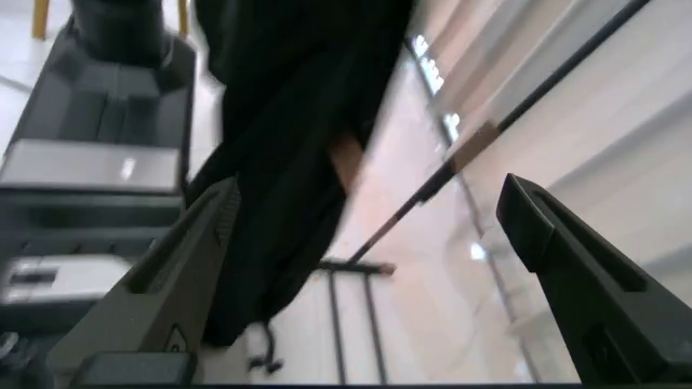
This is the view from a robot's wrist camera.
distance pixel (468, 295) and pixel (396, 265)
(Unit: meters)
0.36 meters
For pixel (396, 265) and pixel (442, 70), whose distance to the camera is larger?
pixel (442, 70)
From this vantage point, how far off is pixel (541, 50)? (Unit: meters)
1.49 meters
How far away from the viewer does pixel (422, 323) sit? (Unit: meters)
1.30 meters
